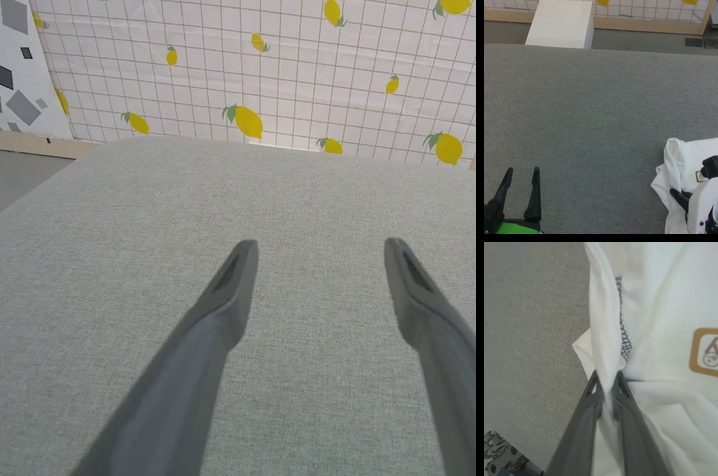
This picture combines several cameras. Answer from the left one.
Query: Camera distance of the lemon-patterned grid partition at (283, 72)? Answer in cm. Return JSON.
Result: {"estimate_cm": 83.7}
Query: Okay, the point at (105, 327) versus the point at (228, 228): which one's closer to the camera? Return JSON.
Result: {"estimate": "point at (105, 327)"}
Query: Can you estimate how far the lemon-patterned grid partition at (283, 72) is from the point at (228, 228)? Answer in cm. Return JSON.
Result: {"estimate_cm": 69.8}
